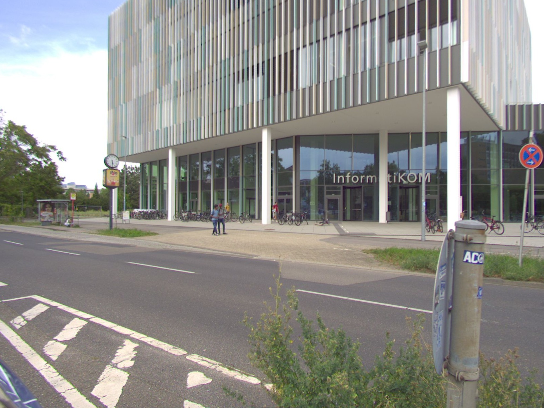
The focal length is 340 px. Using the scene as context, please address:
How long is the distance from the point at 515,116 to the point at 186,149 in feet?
105

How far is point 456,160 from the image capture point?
745 inches

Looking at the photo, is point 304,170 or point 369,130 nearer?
point 369,130

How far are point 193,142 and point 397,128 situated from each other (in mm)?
19501

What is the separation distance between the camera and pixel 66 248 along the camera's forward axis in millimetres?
14581

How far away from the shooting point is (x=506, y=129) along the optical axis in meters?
29.3

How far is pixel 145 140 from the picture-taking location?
134 ft

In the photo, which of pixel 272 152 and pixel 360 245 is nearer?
pixel 360 245

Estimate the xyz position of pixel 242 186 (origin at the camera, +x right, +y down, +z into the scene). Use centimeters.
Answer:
(-315, -188, 3655)

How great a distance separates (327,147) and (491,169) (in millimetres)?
15222

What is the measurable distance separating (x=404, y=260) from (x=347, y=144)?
26.8 metres

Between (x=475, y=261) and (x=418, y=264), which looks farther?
(x=418, y=264)

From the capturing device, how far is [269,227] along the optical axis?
83.8 ft

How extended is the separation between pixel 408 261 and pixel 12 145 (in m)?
53.0

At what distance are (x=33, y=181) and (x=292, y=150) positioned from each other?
2075 inches

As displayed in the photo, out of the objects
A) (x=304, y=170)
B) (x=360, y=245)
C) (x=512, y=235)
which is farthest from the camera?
(x=304, y=170)

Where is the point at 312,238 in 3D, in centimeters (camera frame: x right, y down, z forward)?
(205, 172, 1721)

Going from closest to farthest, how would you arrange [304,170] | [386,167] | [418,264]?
[418,264] → [386,167] → [304,170]

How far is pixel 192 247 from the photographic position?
1498cm

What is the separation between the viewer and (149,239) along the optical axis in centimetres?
1902

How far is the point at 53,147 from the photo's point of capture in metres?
48.6

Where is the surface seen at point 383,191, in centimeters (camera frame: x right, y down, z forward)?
(960, -100, 2913)

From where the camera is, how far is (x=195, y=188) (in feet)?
138
